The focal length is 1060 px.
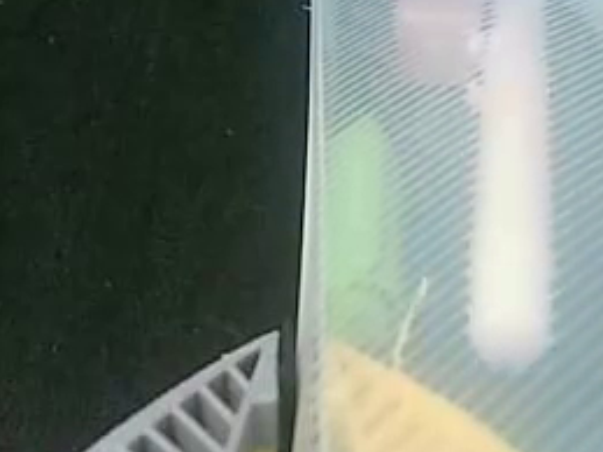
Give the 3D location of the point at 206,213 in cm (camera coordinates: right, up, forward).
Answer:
(-2.3, 0.3, 25.7)

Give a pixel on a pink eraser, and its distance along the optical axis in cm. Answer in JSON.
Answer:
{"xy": [441, 10], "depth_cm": 23.8}

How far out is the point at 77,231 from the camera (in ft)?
0.850

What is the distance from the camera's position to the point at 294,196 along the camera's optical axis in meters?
0.255

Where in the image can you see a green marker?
(357,217)

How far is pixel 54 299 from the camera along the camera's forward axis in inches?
10.15

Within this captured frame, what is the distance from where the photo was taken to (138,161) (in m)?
0.260

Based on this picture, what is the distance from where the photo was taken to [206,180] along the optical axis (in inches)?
10.15

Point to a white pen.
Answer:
[511, 173]

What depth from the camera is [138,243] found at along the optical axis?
0.258 m

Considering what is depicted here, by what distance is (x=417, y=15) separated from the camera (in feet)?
0.781

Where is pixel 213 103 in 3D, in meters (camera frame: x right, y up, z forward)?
(-0.021, 0.030, 0.260)

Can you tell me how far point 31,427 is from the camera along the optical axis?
10.04 inches
